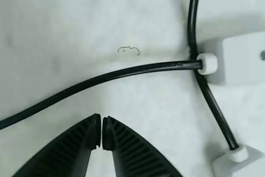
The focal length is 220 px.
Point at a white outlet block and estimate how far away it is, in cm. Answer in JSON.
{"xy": [240, 63], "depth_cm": 12.0}
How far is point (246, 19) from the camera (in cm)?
13.9
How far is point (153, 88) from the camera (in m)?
0.138
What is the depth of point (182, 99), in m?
0.141
